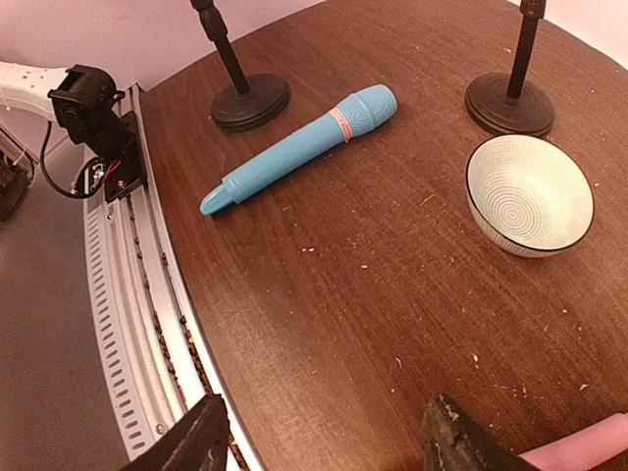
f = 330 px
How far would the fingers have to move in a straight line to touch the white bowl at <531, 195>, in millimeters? 266 mm.
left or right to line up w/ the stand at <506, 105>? Right.
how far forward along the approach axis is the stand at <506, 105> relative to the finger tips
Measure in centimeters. 28.1 cm.
